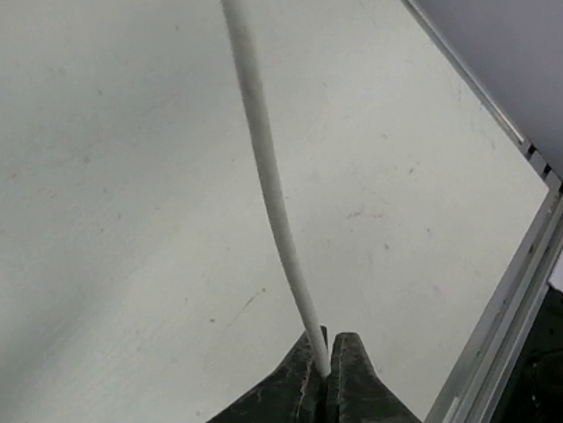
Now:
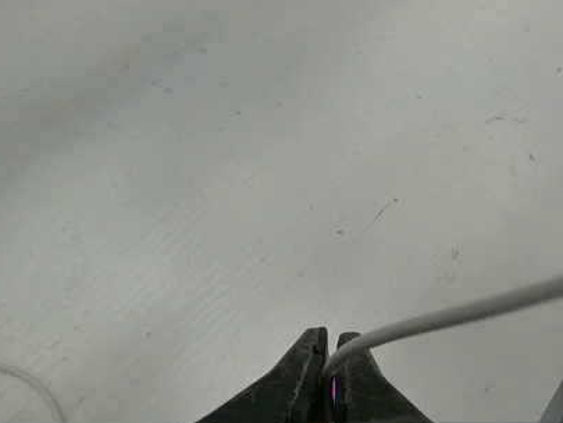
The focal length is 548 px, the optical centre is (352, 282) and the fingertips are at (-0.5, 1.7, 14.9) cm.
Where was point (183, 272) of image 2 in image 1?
[61, 364]
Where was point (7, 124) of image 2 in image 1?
out of view
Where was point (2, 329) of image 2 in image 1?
out of view
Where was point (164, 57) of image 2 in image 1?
[49, 167]
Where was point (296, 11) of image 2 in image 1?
[176, 124]
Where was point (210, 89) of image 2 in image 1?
[93, 195]
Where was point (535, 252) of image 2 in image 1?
[390, 329]
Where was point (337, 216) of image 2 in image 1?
[209, 306]
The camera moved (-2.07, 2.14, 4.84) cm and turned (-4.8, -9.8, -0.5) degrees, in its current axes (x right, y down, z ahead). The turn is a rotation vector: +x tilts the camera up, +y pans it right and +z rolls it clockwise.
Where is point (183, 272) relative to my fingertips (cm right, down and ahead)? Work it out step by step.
Match in image 1: (61, 364)
Lens distortion: small
Without the rotation = (61, 364) rotated by (4.8, 9.8, 0.5) degrees = (174, 311)
Shift in y = 311 − 272 = 39 px
Pixels from centre = 311 − 282 = 29 px
Depth = (focal length × move down − pixels from centre × move ahead) ÷ shift = (548 × 2.14 − 29 × 4.84) ÷ 39 = (1172.72 − 140.36) ÷ 39 = 1032.36 ÷ 39 = 26.5 cm
Right of the camera = (x − centre x) × depth ÷ focal length = (183 − 352) × 26.5 ÷ 548 = -8.2 cm
Down from the camera = (y − centre y) × depth ÷ focal length = (272 − 282) × 26.5 ÷ 548 = -0.5 cm
Offset = (right, down, depth) − fingertips = (-8.2, -0.5, 26.5) − (-0.5, 1.7, 14.9) = (-7.7, -2.2, 11.6) cm
Is that point where the fingertips would close? no
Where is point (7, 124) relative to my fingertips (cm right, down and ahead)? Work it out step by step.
Match in image 1: out of view, so can't triangulate
Estimated depth ≈ 23.9 cm
Right of the camera ≈ -15.3 cm
Down from the camera ≈ -7.0 cm
Offset = (right, down, depth) − fingertips = (-15.3, -7.0, 23.9) − (-0.5, 1.7, 14.9) = (-14.8, -8.7, 9.0) cm
Is that point where the fingertips would close? no
